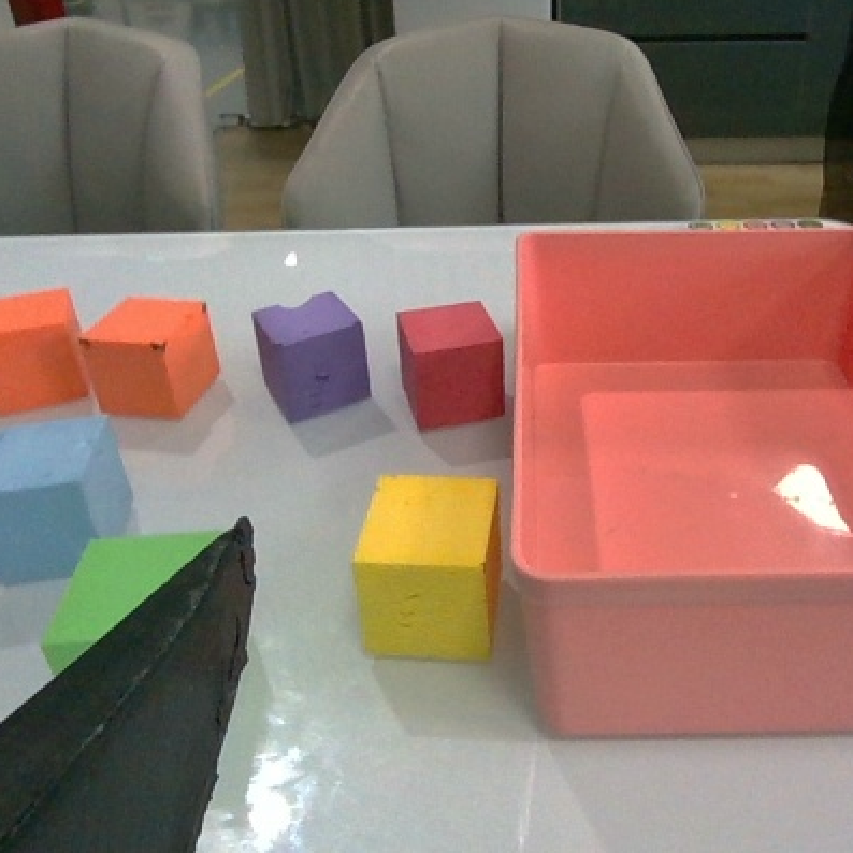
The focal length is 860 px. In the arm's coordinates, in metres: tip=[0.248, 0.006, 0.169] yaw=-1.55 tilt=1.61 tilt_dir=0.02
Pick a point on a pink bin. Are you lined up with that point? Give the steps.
Pink bin: pixel (761, 662)
Spot straight below the gripper: below the picture
Offset right in the picture ≈ 0.087 m
Offset up in the picture ≈ 0.163 m
Picture right, in the arm's axes = (cos(yaw), sin(yaw)) = (cos(-1.55), sin(-1.55)) = (0.021, -1.000)
Picture up, in the arm's axes = (-sin(yaw), cos(yaw)) = (1.000, 0.021)
Move = offset right · picture right + offset up · picture up = 0.087 · (0.021, -1.000) + 0.163 · (1.000, 0.021) = (0.165, -0.084) m
Target = tip + move = (0.248, 0.006) + (0.165, -0.084) = (0.413, -0.078) m
Length of the move = √(0.165² + (-0.084)²) = 0.185 m
Lined up (within 0.02 m)? 0.185 ≥ 0.02, so no
